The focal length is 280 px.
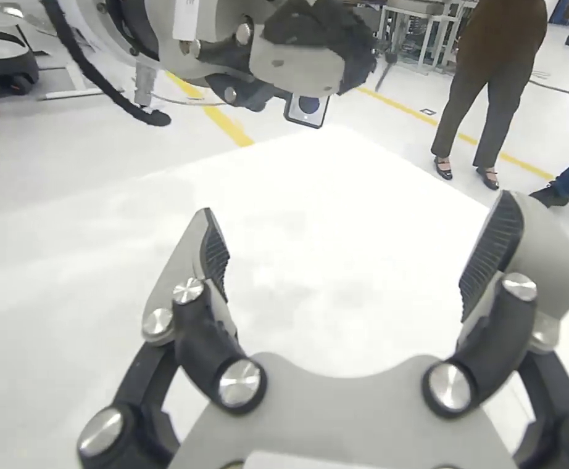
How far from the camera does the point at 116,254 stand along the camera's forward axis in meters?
0.36

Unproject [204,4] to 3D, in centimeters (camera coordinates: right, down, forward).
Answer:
(-3.8, -11.2, 13.0)

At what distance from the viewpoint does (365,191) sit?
42.5 cm

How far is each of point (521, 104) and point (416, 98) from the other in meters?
1.16

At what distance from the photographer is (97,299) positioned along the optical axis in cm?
32.2

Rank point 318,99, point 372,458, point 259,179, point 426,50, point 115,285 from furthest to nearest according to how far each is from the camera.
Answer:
point 426,50 > point 259,179 > point 115,285 > point 318,99 > point 372,458

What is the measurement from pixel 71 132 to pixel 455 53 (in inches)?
155.61

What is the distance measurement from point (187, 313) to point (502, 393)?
0.945ft

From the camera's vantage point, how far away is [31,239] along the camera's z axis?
1.240 ft

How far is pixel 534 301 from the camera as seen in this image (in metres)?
0.06

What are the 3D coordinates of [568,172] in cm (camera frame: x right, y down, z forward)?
(151.4, -31.7, 114.0)

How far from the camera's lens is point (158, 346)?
8.8 cm

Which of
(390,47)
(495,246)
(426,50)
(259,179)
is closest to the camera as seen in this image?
(495,246)

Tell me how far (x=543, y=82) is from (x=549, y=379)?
445.1 centimetres

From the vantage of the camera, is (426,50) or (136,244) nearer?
(136,244)

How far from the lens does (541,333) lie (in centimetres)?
6.2

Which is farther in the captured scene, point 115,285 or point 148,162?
point 148,162

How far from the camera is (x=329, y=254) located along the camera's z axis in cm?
34.5

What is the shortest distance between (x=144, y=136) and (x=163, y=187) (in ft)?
5.43

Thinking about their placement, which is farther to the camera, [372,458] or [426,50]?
[426,50]

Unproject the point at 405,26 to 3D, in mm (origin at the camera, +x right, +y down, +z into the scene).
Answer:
(1614, -2831, 3078)

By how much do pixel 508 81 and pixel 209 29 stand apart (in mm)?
1626

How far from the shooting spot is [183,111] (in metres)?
2.10
